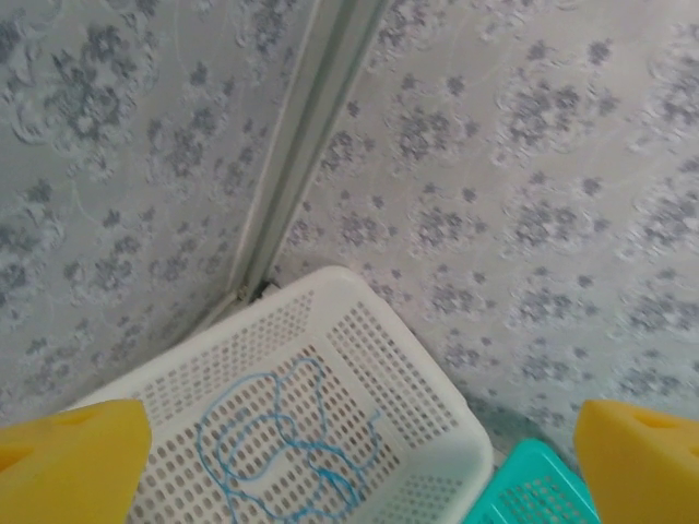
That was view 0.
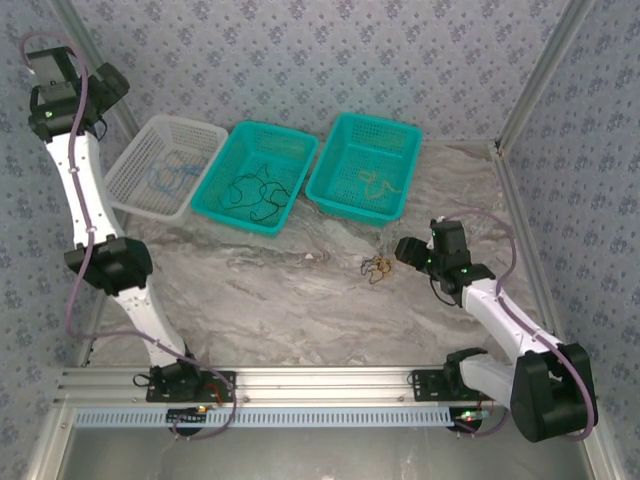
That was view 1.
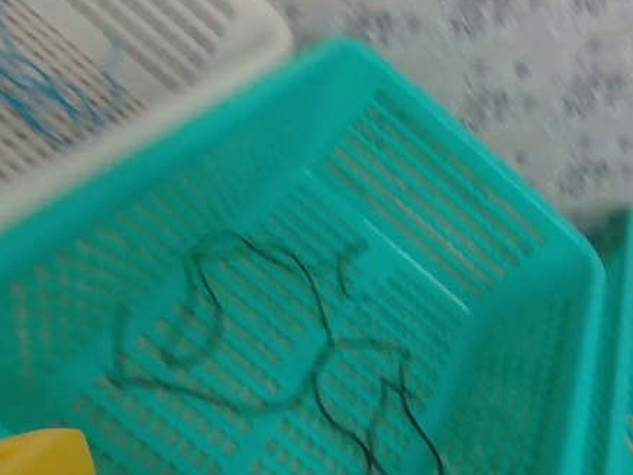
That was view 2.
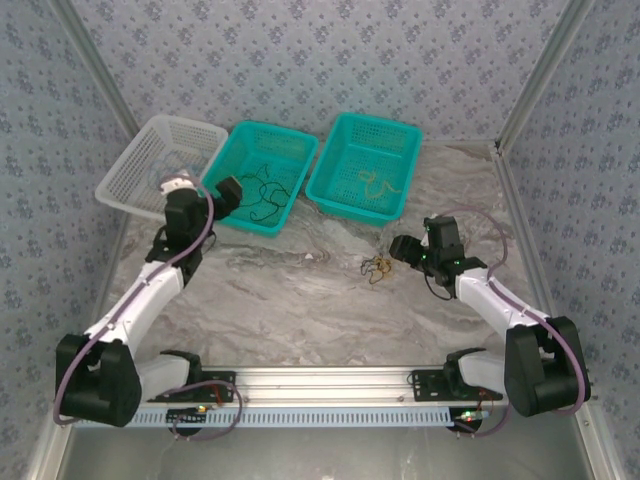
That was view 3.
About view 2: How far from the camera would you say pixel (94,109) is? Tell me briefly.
The distance from the camera to pixel (94,109) is 0.392 m.
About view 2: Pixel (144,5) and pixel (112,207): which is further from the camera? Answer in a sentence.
Of pixel (144,5) and pixel (112,207), the more remote from the camera is pixel (144,5).
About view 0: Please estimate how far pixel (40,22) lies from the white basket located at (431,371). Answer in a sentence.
In the real scene, pixel (40,22) and the white basket located at (431,371) are separated by 0.407 m, point to point.
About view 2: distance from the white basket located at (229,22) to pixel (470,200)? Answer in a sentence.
Taking depth into account, the white basket located at (229,22) and pixel (470,200) are 0.212 m apart.
